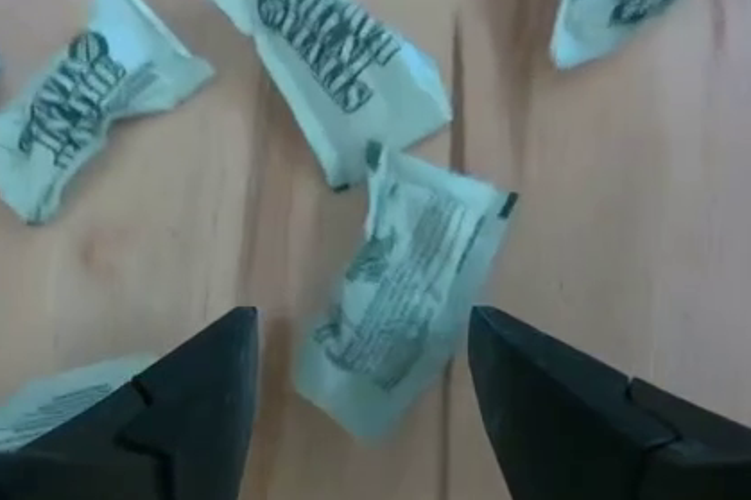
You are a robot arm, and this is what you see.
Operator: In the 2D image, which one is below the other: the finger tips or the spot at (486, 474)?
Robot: In the 2D image, the spot at (486, 474) is below the finger tips.
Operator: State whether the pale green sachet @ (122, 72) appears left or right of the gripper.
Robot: My answer: left.
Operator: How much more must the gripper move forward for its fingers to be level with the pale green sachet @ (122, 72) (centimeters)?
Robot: Close to 3.7 centimeters.
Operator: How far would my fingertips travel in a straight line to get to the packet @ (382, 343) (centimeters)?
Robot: It measures 0.2 centimeters.
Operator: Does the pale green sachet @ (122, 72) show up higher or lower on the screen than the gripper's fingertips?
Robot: In the image, the pale green sachet @ (122, 72) appears higher than the gripper's fingertips.
